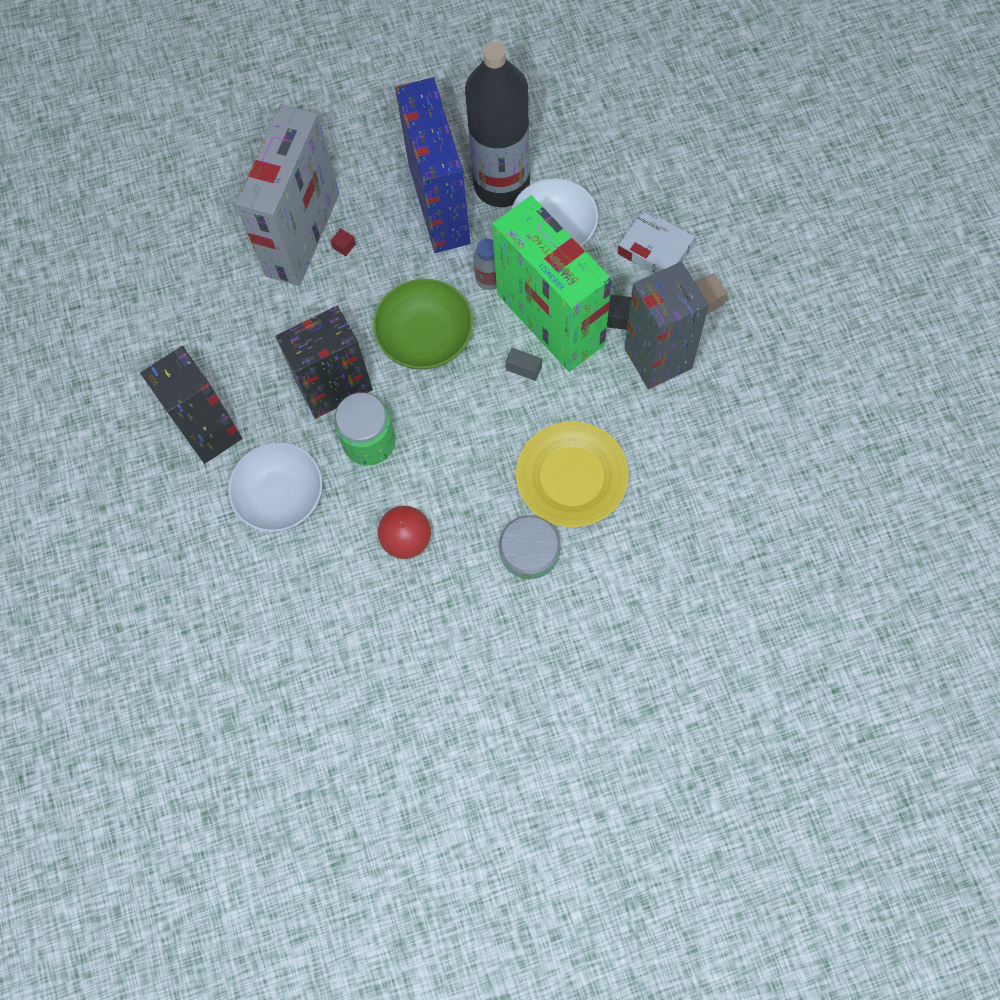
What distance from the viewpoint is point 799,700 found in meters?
1.706

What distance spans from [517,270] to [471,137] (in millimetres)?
226

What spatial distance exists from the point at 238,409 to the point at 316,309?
195 mm

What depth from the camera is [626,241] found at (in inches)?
75.19

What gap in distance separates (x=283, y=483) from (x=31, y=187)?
0.662m

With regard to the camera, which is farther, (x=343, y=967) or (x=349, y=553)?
(x=349, y=553)

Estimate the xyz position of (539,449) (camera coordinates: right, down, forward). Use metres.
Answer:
(0.057, -0.072, 1.825)

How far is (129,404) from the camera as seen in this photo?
1882 mm

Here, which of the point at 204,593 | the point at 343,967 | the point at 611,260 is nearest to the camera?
the point at 343,967

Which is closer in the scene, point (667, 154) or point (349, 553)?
point (349, 553)

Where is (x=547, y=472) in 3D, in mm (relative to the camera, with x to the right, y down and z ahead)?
(68, -39, 1821)

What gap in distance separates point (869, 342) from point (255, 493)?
0.924 meters

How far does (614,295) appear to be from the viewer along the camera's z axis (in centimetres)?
187.3

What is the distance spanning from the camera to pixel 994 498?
1790 mm

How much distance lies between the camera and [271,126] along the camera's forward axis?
5.873 ft

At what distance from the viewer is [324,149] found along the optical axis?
1864 millimetres

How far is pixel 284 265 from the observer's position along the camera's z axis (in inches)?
74.17

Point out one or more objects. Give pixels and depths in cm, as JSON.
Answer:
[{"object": "bowl", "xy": [275, 487], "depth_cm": 182.7}, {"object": "bottle", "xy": [498, 128], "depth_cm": 177.9}]
